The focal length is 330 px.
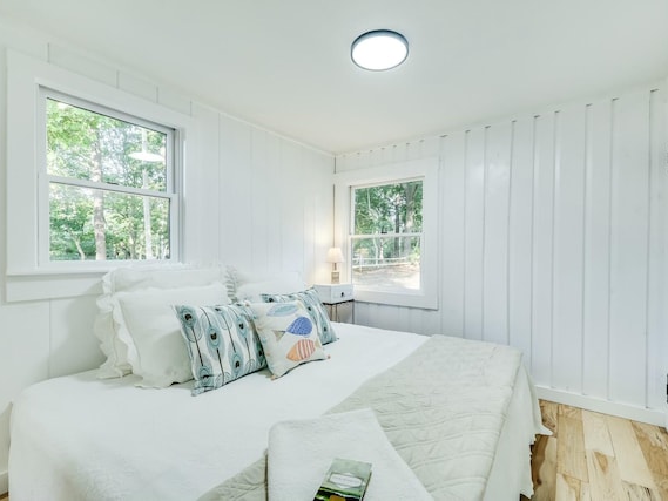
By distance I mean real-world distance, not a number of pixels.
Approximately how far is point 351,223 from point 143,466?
309 cm

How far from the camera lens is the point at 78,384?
66.6 inches

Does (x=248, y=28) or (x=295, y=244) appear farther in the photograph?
(x=295, y=244)

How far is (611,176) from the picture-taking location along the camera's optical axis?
229cm

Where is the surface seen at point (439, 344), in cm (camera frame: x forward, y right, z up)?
(215, 70, -62)

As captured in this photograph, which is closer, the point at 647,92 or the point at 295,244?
the point at 647,92

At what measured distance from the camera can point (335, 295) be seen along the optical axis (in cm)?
335

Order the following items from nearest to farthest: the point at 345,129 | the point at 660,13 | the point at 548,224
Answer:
the point at 660,13 < the point at 548,224 < the point at 345,129

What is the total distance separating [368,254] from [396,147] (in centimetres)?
119

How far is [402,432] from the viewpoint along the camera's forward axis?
3.69 feet

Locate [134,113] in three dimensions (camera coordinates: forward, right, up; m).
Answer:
(2.22, -1.30, 0.90)

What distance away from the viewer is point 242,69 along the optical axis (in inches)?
84.1

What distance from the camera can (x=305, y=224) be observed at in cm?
353

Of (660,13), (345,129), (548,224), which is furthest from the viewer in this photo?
(345,129)

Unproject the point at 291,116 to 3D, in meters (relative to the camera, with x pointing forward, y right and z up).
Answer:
(2.83, -0.35, 1.14)

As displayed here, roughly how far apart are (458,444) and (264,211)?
2.49 meters

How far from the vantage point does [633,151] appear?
2.21 m

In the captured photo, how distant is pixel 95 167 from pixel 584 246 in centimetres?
340

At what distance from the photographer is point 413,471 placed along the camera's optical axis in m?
0.94

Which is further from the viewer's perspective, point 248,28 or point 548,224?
point 548,224

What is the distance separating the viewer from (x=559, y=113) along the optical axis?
2481 mm

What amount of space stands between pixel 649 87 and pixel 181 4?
9.62 feet

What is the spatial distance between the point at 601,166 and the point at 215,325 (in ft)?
9.23
